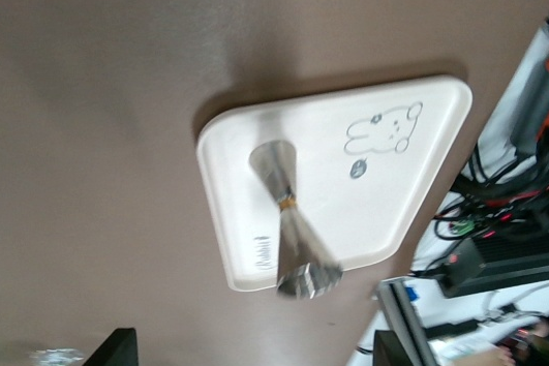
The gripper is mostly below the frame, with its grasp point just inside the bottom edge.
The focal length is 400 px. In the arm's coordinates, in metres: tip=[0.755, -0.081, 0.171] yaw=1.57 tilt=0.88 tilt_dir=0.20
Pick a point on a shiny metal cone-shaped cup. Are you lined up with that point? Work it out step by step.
Shiny metal cone-shaped cup: at (308, 270)
Where the gripper would land if lowered vertically: (197, 87)
Error right in the image ≈ 0.044 m
Error up in the image ≈ -0.068 m
Image right, in the arm's axes = (cos(yaw), sin(yaw)) = (cos(1.57), sin(1.57)) = (0.001, 1.000)
Image up, in the arm's axes = (-sin(yaw), cos(yaw)) = (-1.000, 0.001)
Move = error right × image right + error up × image up = 0.044 × (0.001, 1.000) + (-0.068) × (-1.000, 0.001) = (0.068, 0.044) m
Goal = tip + move = (0.755, -0.081) + (0.068, 0.044) = (0.823, -0.037) m
Length of the move = √(0.068² + 0.044²) = 0.081 m
Lined up (within 0.02 m)? 0.081 ≥ 0.02, so no
